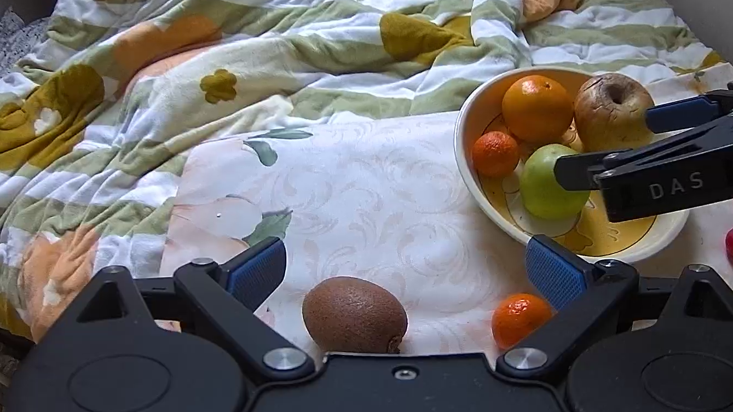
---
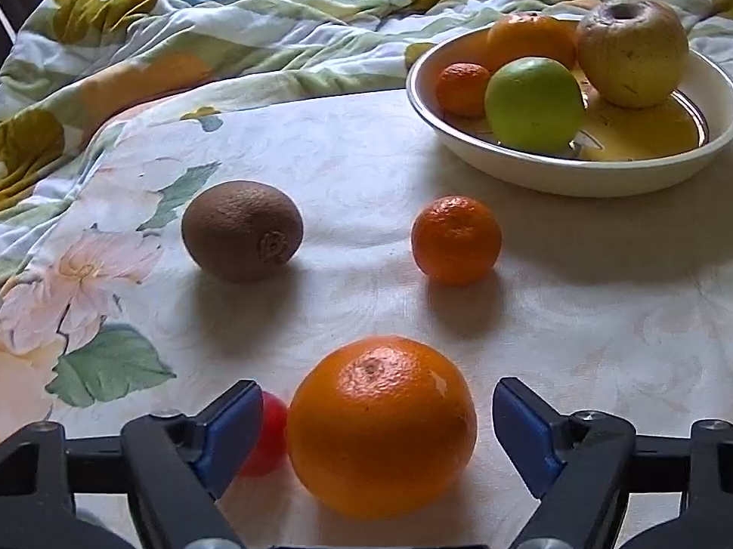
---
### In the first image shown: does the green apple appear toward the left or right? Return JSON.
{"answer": "right"}

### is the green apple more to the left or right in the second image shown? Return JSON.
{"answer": "right"}

